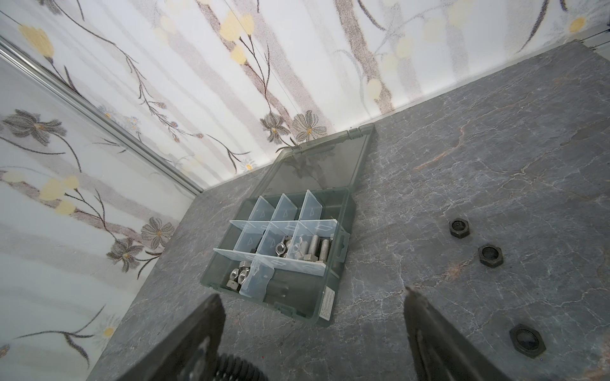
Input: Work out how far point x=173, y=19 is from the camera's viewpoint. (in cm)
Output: 48.9 cm
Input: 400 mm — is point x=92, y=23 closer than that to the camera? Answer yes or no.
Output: no
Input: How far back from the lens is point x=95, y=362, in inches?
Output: 23.4 in
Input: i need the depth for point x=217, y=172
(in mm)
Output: 841 mm
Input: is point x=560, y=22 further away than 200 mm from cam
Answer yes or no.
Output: yes
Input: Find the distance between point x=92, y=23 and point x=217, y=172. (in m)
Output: 0.483 m
